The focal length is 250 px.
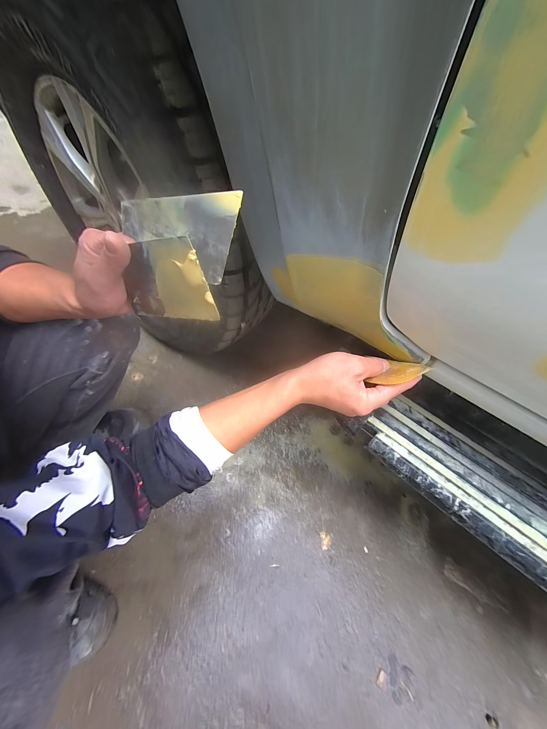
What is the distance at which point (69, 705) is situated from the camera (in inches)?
14.50

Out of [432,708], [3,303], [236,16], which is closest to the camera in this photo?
[236,16]

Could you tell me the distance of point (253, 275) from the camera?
0.443 metres

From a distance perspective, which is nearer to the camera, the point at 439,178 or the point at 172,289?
the point at 439,178

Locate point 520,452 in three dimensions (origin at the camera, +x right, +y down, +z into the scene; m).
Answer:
(0.330, 0.117, 0.328)

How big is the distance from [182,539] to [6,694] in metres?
0.369

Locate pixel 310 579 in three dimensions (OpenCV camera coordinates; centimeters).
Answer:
(7.2, 41.5, 47.4)

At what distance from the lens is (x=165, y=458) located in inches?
10.19

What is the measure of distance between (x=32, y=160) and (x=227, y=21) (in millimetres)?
747

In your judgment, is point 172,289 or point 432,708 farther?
point 432,708

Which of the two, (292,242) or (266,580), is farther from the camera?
(266,580)

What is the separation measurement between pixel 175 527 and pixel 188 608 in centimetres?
13.2

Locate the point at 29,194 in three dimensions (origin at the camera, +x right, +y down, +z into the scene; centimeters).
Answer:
(-136.4, -95.0, 137.3)

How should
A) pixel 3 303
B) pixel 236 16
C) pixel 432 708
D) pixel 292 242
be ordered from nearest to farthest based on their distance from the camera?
pixel 236 16
pixel 292 242
pixel 3 303
pixel 432 708

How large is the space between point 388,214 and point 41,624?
1.355 feet

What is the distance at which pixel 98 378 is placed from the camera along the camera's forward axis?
0.378 m

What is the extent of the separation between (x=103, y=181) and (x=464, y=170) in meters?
0.634

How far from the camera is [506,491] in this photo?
299 millimetres

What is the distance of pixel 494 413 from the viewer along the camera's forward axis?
0.277m

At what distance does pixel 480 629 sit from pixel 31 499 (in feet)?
2.410

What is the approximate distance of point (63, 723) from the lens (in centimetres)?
36.1

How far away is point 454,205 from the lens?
6.69 inches

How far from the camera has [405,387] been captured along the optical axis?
0.274 meters
